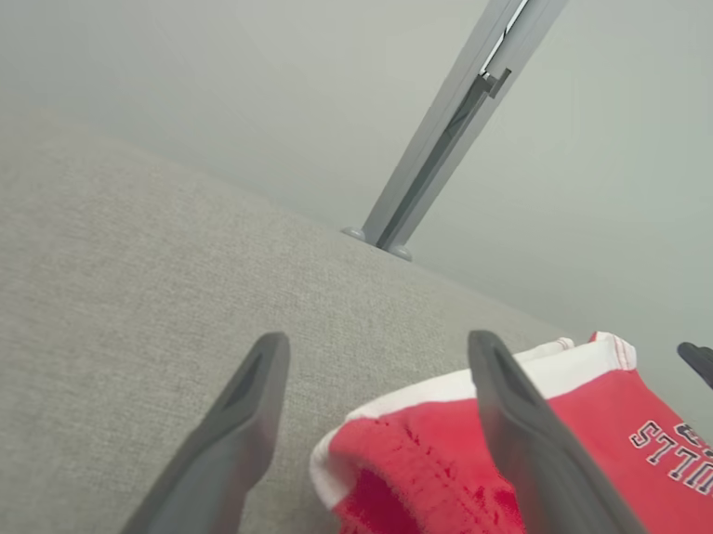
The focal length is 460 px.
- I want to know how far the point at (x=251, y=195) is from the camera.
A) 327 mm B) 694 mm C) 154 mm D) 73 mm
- A) 327 mm
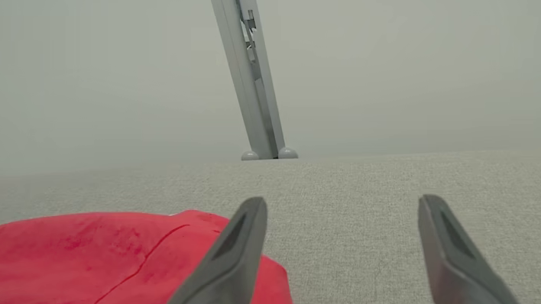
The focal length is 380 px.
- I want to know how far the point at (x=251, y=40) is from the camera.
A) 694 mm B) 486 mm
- A) 694 mm
